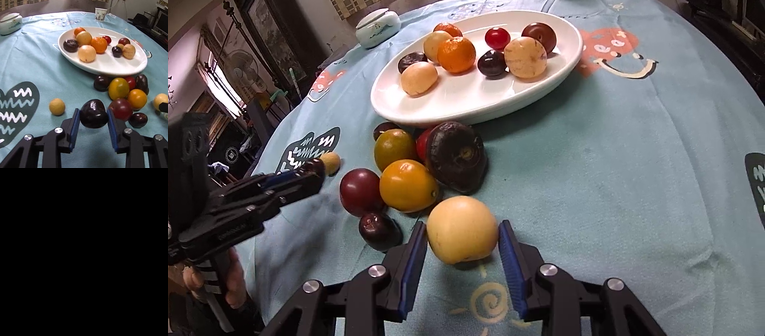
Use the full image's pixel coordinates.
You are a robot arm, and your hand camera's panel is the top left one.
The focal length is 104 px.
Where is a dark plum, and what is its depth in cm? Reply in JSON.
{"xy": [93, 113], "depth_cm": 10.8}
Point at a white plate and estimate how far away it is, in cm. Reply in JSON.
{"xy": [106, 66], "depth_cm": 24.5}
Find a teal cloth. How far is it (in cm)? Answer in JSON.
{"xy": [25, 65], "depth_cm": 21.2}
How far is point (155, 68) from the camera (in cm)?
29.6
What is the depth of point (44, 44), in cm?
28.1
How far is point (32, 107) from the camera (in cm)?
15.2
